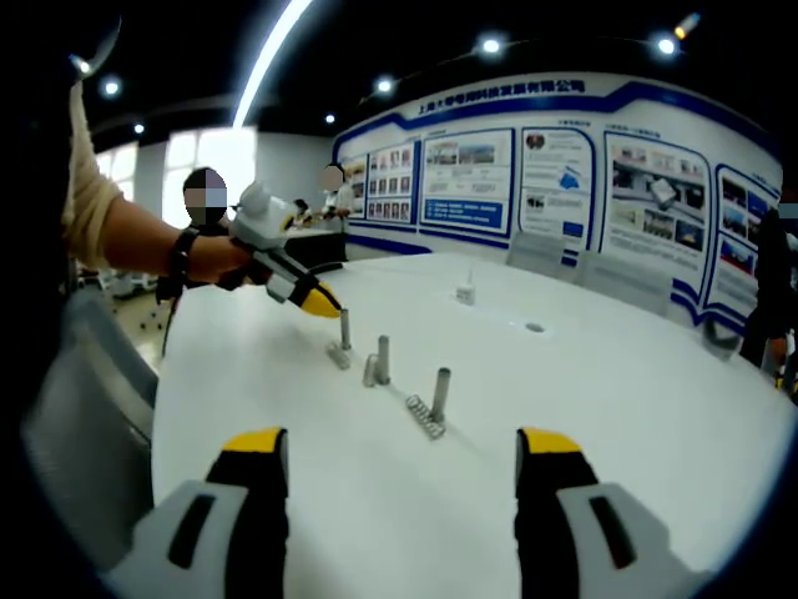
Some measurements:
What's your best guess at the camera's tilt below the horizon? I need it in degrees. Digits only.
18
